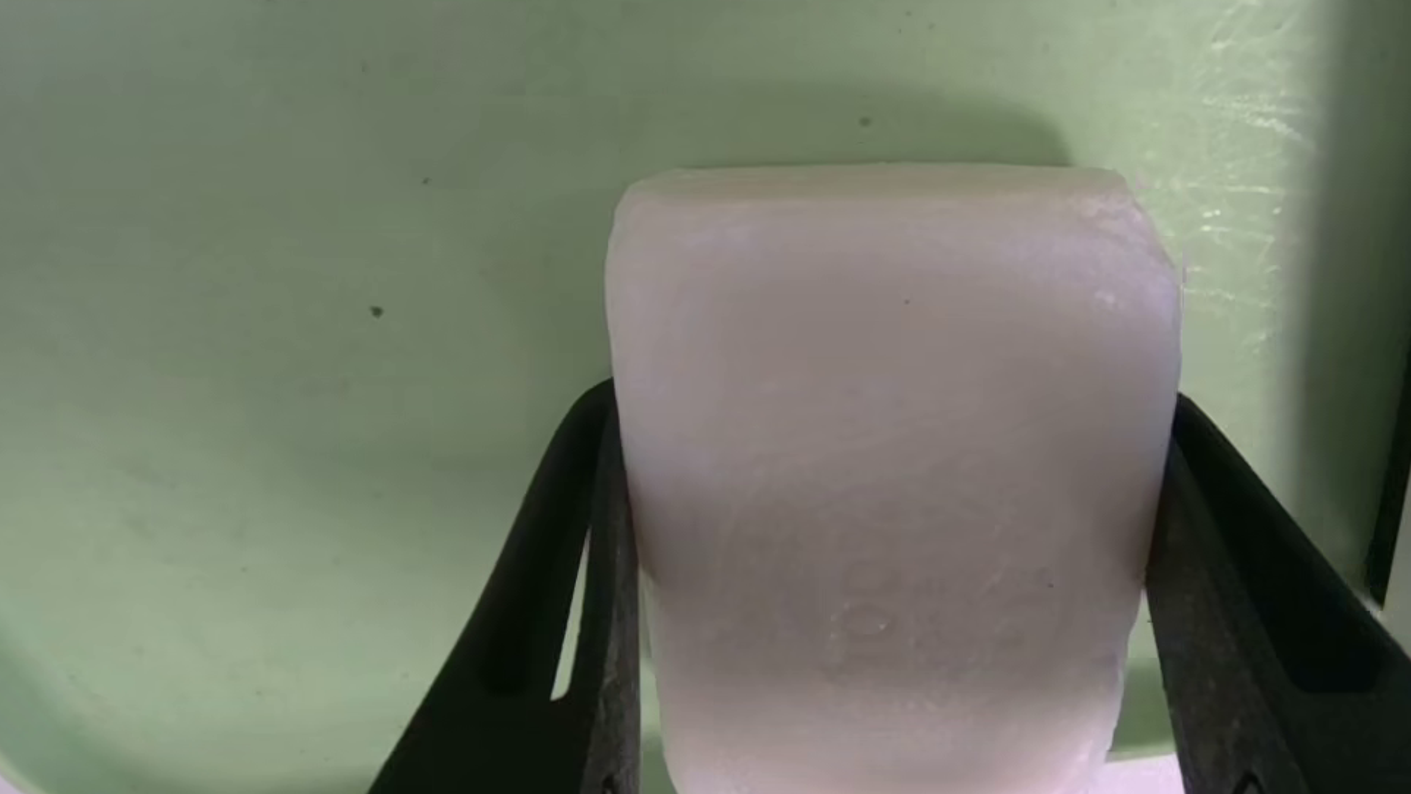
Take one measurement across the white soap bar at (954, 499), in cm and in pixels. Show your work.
Physical span ≈ 6.0 cm
Endpoints: (632, 499), (1156, 499)
Apparent span = 1156 - 632 = 524 px
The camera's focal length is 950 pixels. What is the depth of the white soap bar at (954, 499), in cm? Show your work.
Depth = focal length * physical span / apparent span = 950 * 6.0 / 524 = 10.9 cm
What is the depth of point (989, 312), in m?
0.10
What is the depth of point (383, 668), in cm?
15.4
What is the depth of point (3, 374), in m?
0.13
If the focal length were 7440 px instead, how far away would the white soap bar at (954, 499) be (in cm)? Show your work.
Depth = focal length * physical span / apparent span = 7440 * 6.0 / 524 = 85.2 cm
